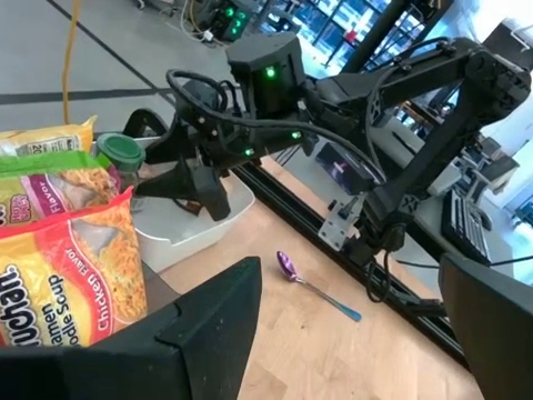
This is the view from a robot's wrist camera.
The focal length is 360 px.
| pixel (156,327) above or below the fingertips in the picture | below |
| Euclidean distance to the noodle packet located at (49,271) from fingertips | 22.3cm |
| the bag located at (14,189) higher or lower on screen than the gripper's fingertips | higher |
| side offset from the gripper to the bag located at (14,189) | 20.5cm to the left |
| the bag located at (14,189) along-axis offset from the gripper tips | 12.2cm |
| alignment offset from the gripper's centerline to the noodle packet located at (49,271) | 18.5cm to the left; 6.6cm down |
